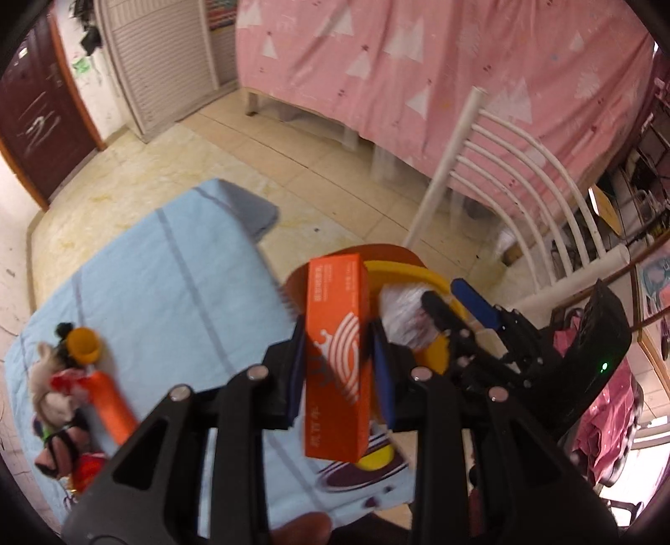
Depth-wise, the pink bed cover near 418,63 exceeds the yellow bin near 401,268 by 41.0 centimeters.
Depth-wise, the light blue cloth near 167,285 exceeds the upright orange carton near 336,356 by 12.6 centimeters.
Depth-wise, the spot at 368,234 exceeds the spot at 553,178 by 45.4 centimeters.
Depth-wise, the spot at 165,194 exceeds the spot at 142,392 by 105.8 centimeters.
